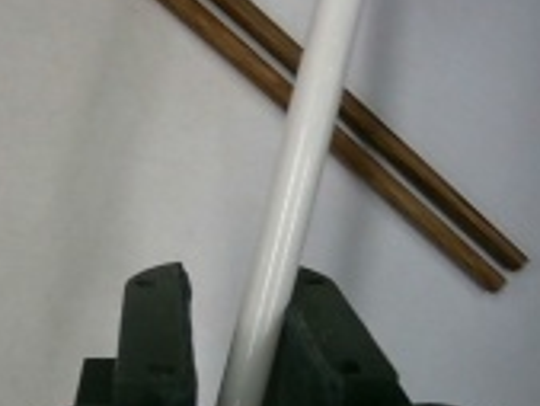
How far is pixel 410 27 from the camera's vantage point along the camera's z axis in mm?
175

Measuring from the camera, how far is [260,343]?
0.299ft

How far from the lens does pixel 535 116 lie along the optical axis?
6.90 inches

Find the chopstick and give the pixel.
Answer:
(330, 113)

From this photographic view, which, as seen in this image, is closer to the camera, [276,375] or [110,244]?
[276,375]

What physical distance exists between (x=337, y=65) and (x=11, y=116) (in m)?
0.094

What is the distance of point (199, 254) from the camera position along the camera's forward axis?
15.7 centimetres

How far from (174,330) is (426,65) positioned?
0.363 feet

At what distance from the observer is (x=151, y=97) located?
16.2cm

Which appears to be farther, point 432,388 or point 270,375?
point 432,388

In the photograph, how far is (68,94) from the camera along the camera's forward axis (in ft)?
0.524

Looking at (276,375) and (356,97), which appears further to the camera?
(356,97)

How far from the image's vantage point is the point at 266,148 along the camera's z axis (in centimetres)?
16.4

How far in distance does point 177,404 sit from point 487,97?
0.126 m

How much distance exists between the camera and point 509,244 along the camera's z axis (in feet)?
0.542

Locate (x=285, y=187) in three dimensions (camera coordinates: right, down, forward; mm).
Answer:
(2, -2, 91)

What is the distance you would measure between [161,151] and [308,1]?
50 millimetres

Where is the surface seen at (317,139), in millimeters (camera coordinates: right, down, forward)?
(6, -8, 91)
